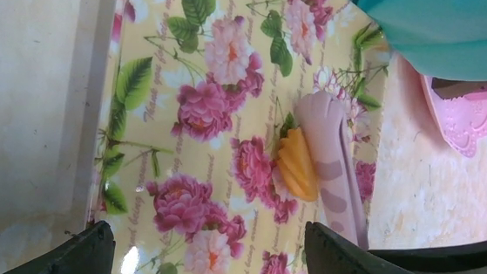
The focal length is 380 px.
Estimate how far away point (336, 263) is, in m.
0.110
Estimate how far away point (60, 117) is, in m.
0.146
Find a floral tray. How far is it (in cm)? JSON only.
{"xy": [233, 42], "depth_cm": 19.4}
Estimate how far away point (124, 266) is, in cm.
16.5
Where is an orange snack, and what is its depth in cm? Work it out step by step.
Pixel: (293, 160)
Opposite edges: (286, 136), (304, 200)
Span in pixels = sqrt((304 - 286)^2 + (200 - 136)^2) = 66 px
Real span: about 4.0 cm
Depth = focal length * real span / span in pixels = 380 * 4.0 / 66 = 23.0 cm
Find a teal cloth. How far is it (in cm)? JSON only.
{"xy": [477, 25], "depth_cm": 18.8}
